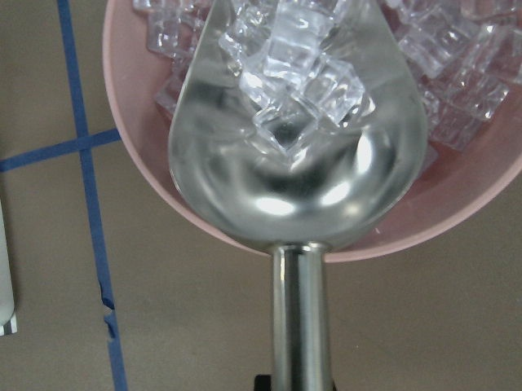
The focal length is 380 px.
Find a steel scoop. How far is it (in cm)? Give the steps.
Pixel: (294, 171)
Endpoints: (182, 195), (401, 195)
Size in the image = 401 - 182 = 219 px
Real size ≈ 8.2 cm
Depth = focal length * real size / size in the image = 380 * 8.2 / 219 = 14.2 cm
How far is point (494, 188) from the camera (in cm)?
14.4
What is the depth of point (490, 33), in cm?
17.5
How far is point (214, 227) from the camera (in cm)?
15.7
